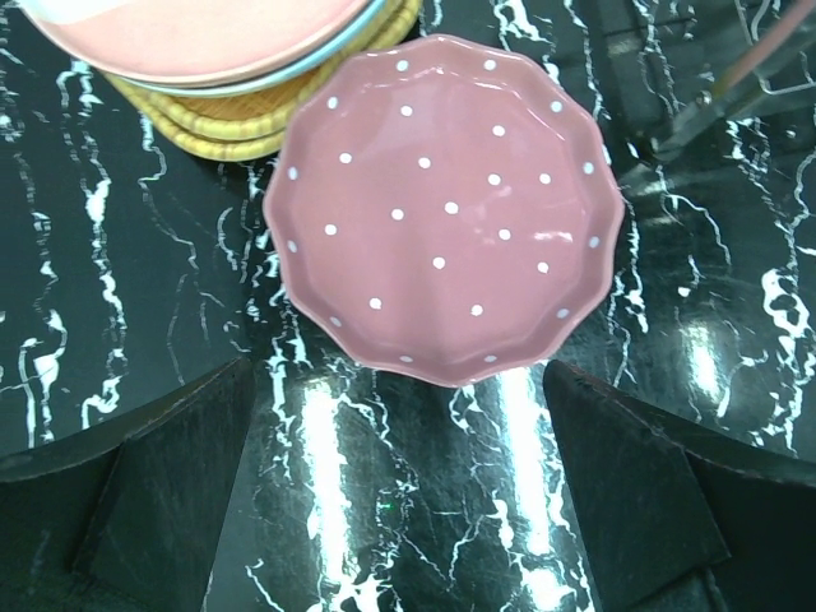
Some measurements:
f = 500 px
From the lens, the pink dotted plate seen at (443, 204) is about 11.3in away.
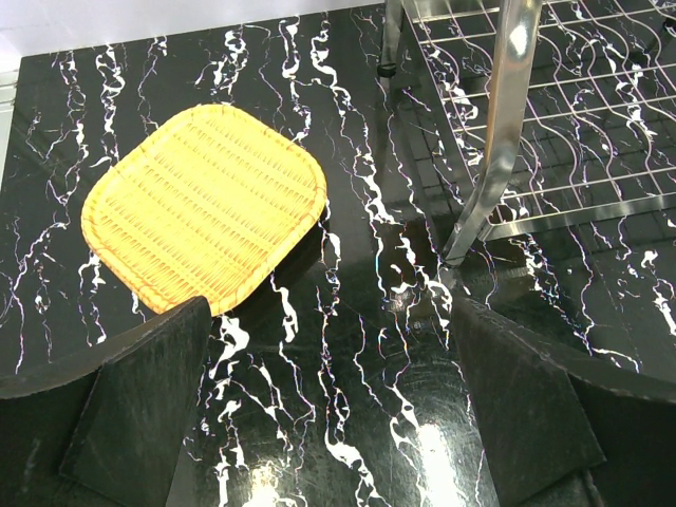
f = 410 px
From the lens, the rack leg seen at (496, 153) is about 10.3in away.
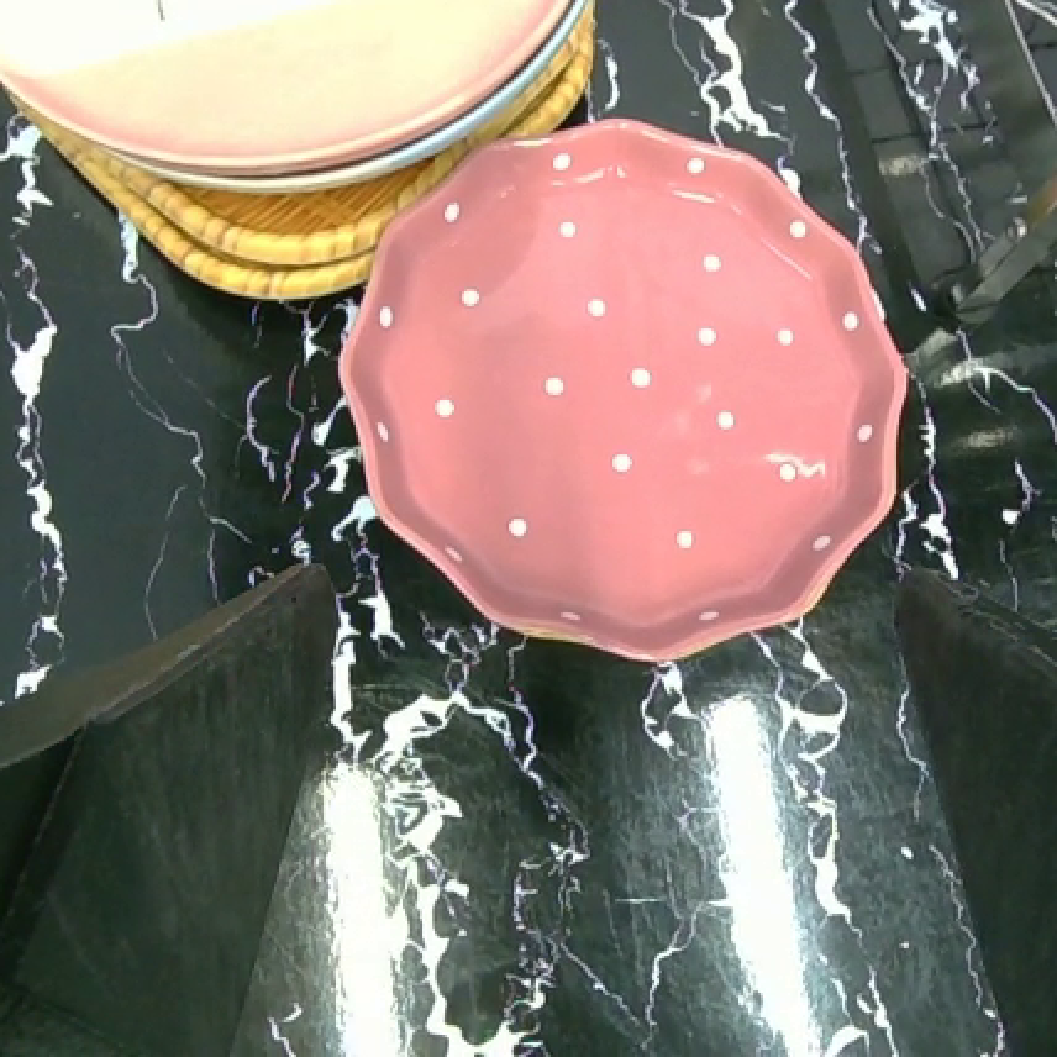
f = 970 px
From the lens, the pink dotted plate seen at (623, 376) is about 13.6in away.
